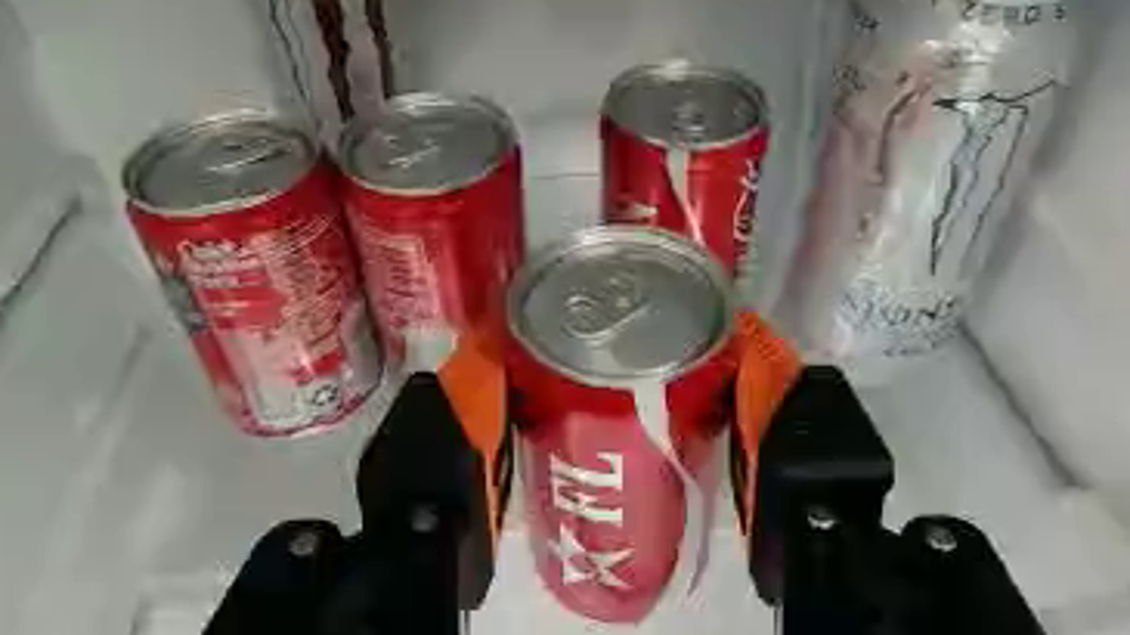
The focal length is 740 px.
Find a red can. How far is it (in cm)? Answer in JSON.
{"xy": [236, 218], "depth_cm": 20.2}
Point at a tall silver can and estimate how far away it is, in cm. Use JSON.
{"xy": [951, 48], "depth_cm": 19.9}
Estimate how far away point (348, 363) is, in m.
0.245
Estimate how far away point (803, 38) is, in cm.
38.3
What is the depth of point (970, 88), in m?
0.202
